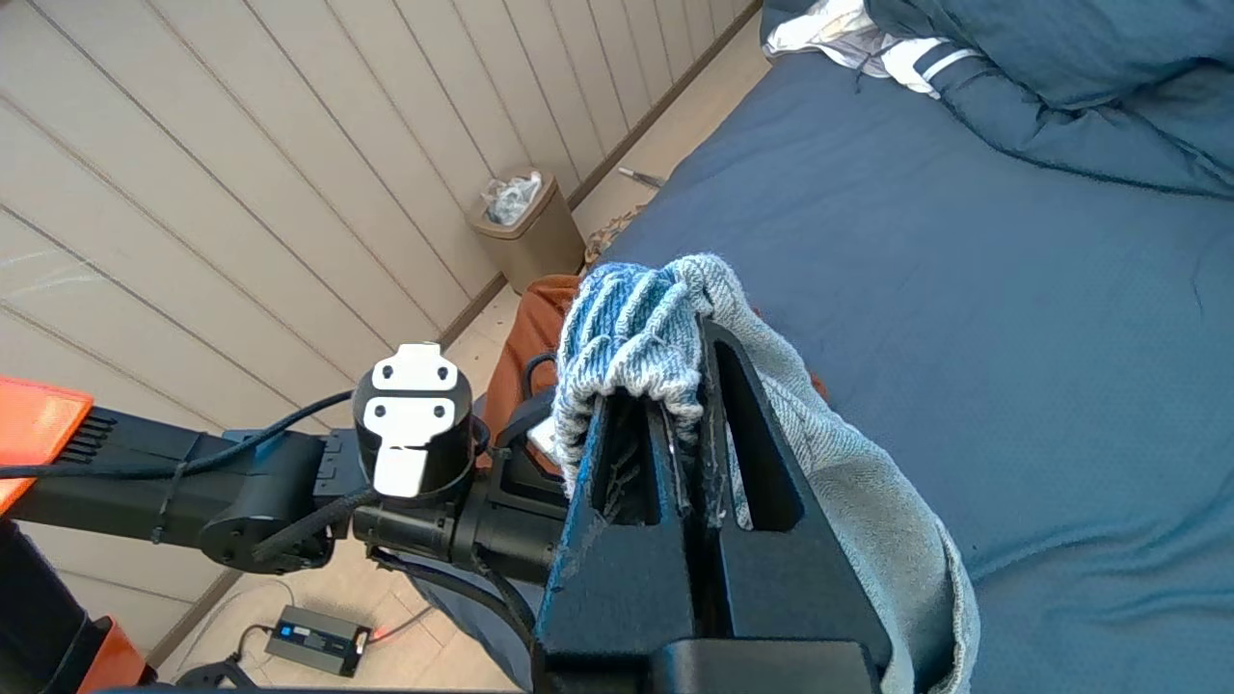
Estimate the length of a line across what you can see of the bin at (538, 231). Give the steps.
Physical span ≈ 25.6 cm
Edge pixels: (489, 255), (571, 215)
Apparent span = √((571 - 489)² + (255 - 215)²) = 91 px
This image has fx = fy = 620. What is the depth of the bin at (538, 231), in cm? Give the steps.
Distance from the camera = focal length · physical span / apparent span = 620 · 25.6 / 91 = 174.4 cm
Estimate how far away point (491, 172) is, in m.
1.735
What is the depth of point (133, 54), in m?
1.022
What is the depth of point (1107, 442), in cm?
66.7
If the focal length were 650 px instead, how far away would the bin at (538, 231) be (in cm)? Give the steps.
Distance from the camera = focal length · physical span / apparent span = 650 · 25.6 / 91 = 182.9 cm
